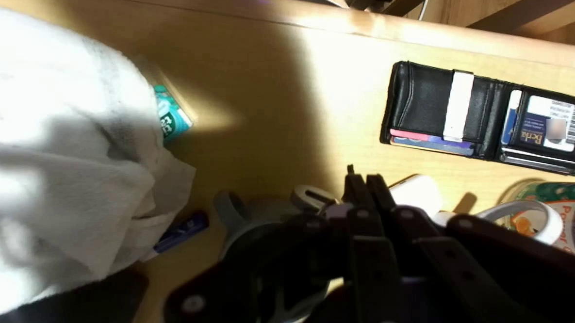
**Question:** distance the white towel at (73, 168) and the spot at (232, 207)
Measure in millimeters. Number only.
**Answer:** 131

**Question:** Locate the open wallet with one point.
**Answer:** (436, 110)

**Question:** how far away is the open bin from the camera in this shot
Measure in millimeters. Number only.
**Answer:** not in view

**Question:** Which object has the greater depth, the spot at (501, 236) or the spot at (502, 179)?
**Answer:** spot at (502, 179)

